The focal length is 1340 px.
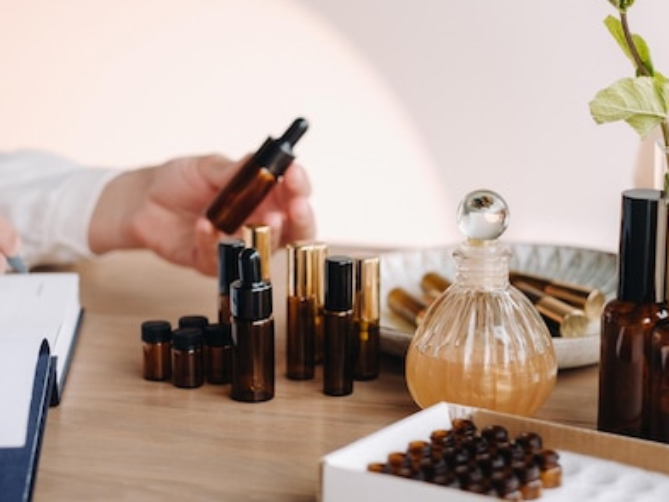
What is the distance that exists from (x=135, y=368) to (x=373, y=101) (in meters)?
1.53

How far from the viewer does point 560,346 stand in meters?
0.98

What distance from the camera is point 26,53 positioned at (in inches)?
106

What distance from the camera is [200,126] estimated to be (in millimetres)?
2636

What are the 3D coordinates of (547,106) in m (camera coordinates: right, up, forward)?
(0.38, 0.26, 2.38)

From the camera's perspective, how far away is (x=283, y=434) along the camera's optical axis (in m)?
0.89

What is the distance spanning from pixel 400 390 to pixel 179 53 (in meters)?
1.73

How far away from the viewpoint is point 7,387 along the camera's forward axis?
80 cm

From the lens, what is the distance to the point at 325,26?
2504 mm

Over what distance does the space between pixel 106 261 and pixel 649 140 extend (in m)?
0.57

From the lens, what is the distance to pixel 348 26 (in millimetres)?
2481

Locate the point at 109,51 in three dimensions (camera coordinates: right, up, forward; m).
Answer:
(-0.45, 0.40, 2.65)

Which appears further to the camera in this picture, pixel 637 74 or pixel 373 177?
pixel 373 177

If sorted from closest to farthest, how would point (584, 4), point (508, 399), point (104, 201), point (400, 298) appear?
point (508, 399)
point (400, 298)
point (104, 201)
point (584, 4)

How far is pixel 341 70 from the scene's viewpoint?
2.52 metres

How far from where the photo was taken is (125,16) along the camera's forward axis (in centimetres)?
262

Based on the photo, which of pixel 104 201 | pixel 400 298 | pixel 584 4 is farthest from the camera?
pixel 584 4

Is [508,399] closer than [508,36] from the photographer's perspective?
Yes

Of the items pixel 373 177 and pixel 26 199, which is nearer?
pixel 26 199

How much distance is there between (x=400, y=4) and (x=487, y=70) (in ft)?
0.65

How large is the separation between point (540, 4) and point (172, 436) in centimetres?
164

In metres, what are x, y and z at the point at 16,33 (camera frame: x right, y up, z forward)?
(-0.64, 0.44, 2.69)

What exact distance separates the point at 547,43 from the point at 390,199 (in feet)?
1.43
